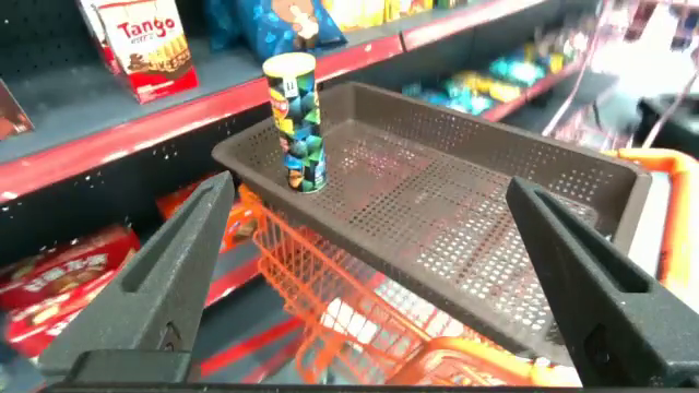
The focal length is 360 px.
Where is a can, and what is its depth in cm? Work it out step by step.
Location: (304, 163)
Opposite edges: (277, 125), (319, 120)
Size in the image = sqrt((319 - 277)^2 + (125 - 120)^2) = 42 px
Actual size: about 5.8 cm
Depth = focal length * actual size / size in the image = 360 * 5.8 / 42 = 49.7 cm
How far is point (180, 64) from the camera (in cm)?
56.9
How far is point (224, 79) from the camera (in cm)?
60.8
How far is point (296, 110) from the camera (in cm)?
47.0
